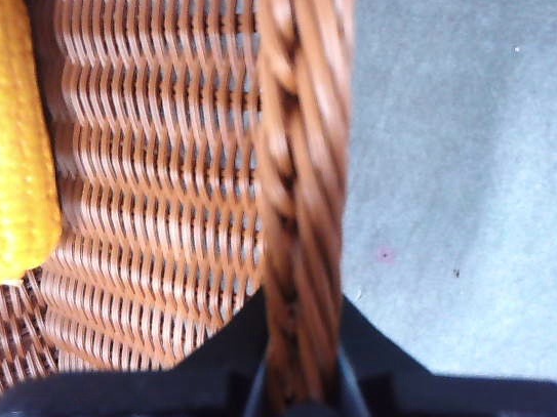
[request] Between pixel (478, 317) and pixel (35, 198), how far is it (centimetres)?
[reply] ~22.2 cm
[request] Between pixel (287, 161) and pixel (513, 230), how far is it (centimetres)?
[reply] ~19.2 cm
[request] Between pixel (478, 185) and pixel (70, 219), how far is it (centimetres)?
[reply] ~19.3 cm
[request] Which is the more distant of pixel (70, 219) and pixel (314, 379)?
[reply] pixel (70, 219)
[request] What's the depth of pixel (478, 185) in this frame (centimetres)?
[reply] ~22.8 cm
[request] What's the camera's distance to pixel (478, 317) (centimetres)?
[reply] ~24.5 cm
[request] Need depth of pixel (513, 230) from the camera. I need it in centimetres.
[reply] ~23.0 cm
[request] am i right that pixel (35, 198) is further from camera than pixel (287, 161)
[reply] yes
